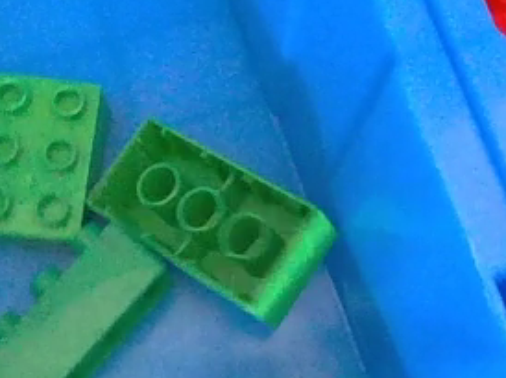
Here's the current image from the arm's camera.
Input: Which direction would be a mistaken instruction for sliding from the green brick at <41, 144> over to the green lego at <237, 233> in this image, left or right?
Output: Left.
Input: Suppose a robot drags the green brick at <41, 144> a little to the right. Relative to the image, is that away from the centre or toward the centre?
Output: Toward the centre.
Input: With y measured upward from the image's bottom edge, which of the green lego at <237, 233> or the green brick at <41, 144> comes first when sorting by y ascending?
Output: The green lego.
